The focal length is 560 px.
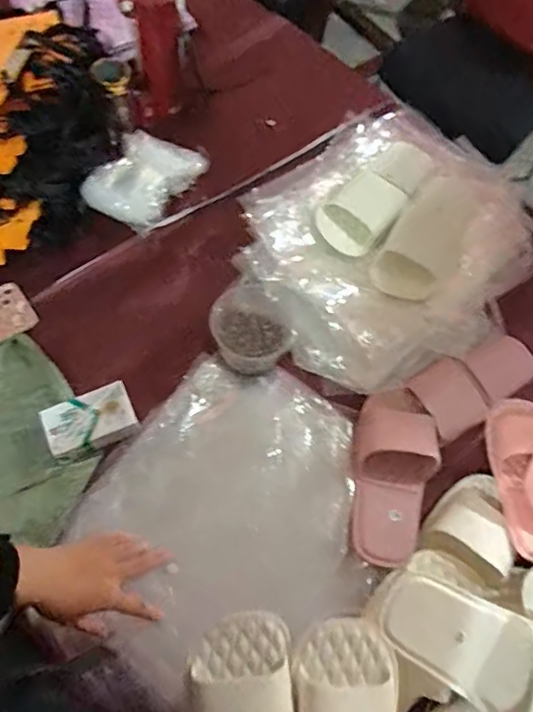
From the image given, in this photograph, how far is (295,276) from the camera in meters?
0.825

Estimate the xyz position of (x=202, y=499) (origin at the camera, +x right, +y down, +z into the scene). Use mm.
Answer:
(-80, 179, 695)

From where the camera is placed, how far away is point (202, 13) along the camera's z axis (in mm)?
1050

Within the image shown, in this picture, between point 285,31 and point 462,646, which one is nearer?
point 462,646

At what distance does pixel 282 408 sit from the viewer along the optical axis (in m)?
0.737

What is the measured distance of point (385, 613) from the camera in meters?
0.595

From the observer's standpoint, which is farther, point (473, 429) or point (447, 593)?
point (473, 429)

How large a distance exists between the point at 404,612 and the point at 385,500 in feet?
0.441

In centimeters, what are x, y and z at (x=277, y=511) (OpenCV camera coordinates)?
(1.4, 19.3, 69.1)

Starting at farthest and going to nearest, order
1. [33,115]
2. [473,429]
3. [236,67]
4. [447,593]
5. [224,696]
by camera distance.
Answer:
[236,67] > [33,115] > [473,429] > [447,593] > [224,696]

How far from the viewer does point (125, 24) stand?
945 millimetres

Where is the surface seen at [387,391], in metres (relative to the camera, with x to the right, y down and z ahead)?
(0.163, 0.048, 0.749)

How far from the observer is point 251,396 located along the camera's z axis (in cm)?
74.4

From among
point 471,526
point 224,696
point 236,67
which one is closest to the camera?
point 224,696

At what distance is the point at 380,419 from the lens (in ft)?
2.369

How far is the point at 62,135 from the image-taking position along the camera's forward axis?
0.846 metres

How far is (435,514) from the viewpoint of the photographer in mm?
697

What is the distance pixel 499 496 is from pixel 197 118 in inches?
31.06

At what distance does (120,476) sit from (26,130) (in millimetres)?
528

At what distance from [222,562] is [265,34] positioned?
3.083ft

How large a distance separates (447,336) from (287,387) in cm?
25.1

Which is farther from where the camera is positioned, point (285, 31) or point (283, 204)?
point (285, 31)

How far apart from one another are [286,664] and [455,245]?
2.084 feet
